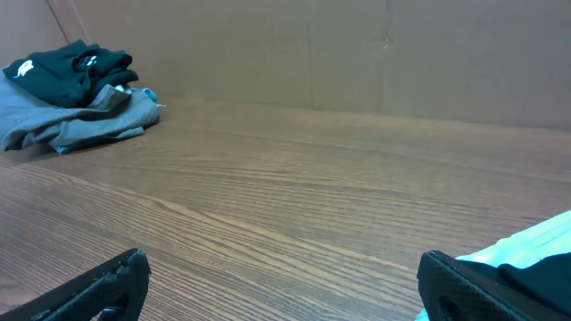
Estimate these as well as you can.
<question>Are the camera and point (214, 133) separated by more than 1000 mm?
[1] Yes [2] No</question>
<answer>2</answer>
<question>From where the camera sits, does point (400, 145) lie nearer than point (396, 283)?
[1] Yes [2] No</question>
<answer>2</answer>
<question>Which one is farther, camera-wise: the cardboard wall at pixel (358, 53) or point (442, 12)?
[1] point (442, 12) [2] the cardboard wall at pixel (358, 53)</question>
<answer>2</answer>
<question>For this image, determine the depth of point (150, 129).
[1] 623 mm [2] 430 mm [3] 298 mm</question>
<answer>1</answer>
